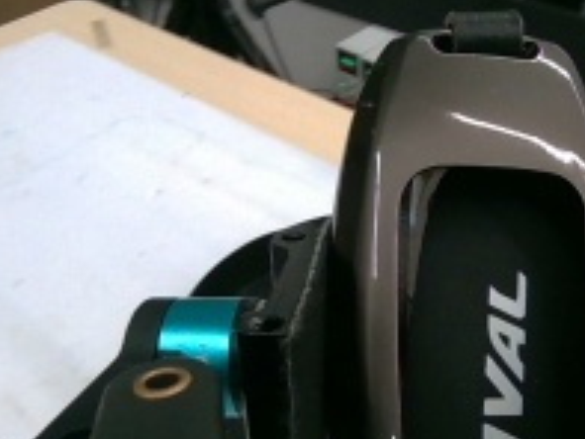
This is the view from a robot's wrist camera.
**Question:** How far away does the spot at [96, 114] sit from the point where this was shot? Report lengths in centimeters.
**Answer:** 54.3

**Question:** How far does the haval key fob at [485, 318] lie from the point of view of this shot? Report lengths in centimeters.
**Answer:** 8.7

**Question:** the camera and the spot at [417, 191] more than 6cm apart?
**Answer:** Yes.

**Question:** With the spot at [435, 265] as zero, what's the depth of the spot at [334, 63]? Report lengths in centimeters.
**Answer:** 164.0

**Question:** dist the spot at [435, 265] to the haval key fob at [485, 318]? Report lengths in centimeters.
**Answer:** 1.0

